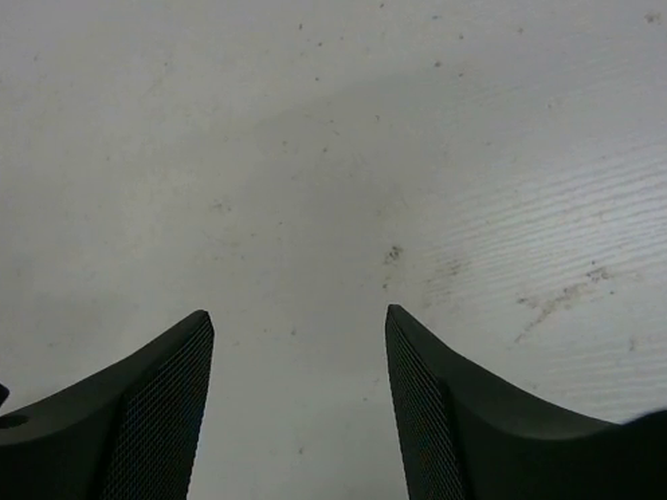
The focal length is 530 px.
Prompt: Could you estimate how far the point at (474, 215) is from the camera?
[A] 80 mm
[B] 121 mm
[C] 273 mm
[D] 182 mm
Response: C

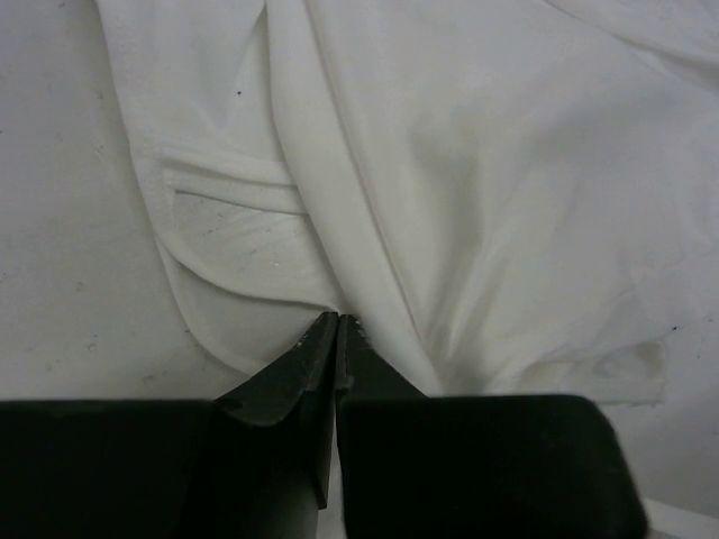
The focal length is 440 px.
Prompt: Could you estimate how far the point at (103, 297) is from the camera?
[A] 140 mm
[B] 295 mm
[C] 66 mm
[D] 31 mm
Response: A

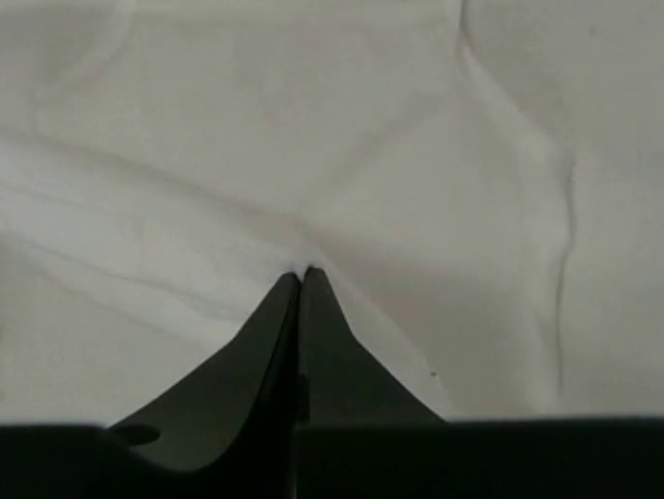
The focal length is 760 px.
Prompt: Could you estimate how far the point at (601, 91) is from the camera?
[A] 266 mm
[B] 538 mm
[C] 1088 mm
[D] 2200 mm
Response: A

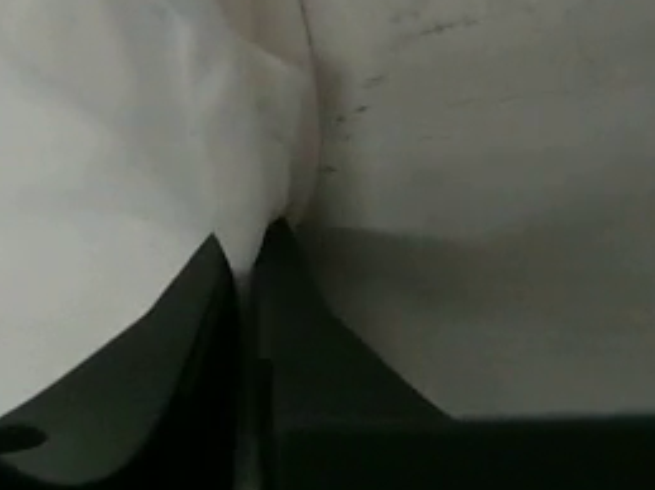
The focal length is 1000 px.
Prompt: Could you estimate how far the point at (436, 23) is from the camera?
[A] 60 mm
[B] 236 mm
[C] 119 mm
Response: C

